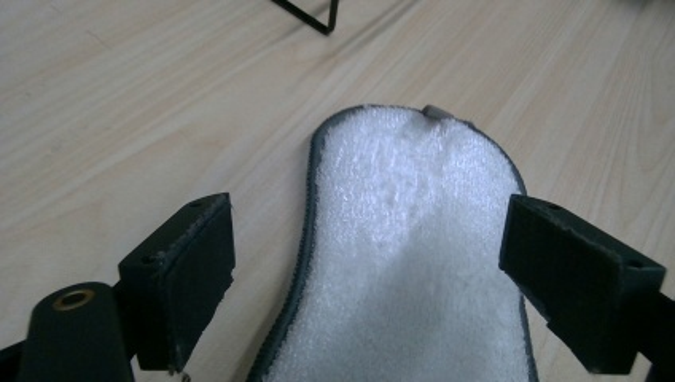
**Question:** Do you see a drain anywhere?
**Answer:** no

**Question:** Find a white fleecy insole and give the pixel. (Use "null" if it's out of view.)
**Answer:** (414,263)

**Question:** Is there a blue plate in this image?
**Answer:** no

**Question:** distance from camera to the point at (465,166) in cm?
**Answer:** 16.2

